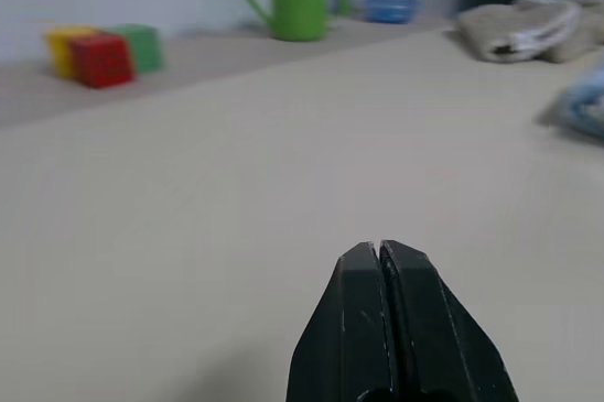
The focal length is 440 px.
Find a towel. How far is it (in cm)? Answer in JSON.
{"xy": [505, 34], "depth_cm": 48.6}
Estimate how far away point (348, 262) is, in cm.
8.2
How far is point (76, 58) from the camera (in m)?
0.395
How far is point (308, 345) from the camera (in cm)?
6.6
